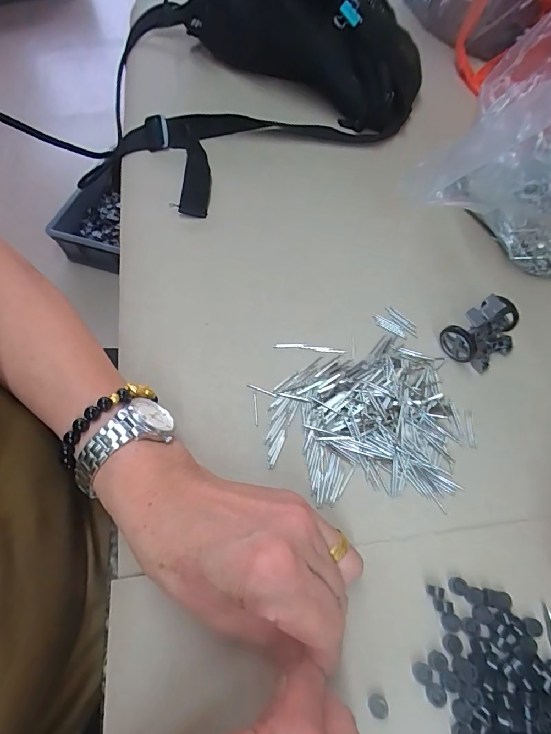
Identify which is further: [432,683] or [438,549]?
[438,549]

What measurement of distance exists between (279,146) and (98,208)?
1018 mm

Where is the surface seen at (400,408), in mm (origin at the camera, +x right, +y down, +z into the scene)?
(82, 27, 263)

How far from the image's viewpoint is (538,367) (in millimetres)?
290

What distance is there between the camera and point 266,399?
27.5 centimetres

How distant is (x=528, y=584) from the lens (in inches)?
8.80

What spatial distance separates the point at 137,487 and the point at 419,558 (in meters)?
0.164

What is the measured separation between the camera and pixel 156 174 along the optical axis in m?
0.374

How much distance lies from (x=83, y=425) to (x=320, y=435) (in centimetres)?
14.1

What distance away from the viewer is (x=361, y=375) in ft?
0.913

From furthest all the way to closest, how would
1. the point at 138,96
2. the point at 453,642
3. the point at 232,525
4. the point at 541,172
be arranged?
the point at 138,96, the point at 541,172, the point at 453,642, the point at 232,525

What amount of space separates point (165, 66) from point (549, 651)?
2.061 feet

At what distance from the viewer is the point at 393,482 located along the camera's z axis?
0.250m

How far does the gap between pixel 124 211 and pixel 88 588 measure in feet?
0.982

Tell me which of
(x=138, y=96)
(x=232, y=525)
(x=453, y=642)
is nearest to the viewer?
(x=232, y=525)

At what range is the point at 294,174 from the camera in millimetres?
400

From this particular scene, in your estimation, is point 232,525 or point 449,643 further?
point 449,643

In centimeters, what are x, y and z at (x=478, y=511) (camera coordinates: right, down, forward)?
(12.2, 8.7, 24.1)

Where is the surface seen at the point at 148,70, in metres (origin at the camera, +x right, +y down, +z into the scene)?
(-0.153, -0.359, 0.485)

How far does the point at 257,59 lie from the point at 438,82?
0.650ft

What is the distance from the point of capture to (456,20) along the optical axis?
20.17 inches

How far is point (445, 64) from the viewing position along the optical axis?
0.442m

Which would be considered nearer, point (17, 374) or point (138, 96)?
point (17, 374)
